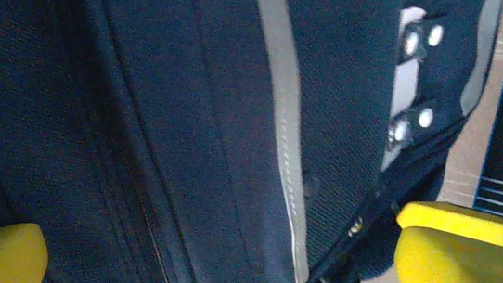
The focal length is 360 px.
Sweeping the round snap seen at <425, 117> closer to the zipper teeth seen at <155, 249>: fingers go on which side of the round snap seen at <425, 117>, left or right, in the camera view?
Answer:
right
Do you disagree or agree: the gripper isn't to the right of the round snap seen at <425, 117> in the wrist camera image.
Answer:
agree
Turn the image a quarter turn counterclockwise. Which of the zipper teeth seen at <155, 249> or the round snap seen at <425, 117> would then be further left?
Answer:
the round snap
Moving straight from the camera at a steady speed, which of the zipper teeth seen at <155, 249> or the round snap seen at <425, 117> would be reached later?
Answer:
the round snap
